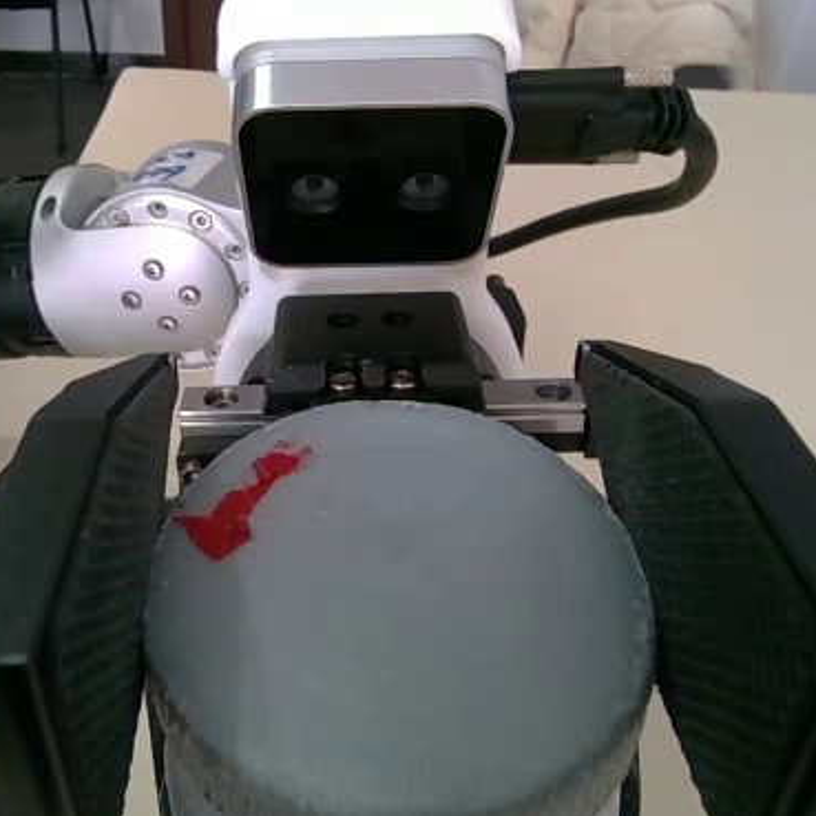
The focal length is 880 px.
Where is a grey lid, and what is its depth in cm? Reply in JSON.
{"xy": [419, 651], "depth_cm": 7.3}
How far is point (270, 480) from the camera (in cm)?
8.7
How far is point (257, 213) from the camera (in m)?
0.15
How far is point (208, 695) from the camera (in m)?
0.07
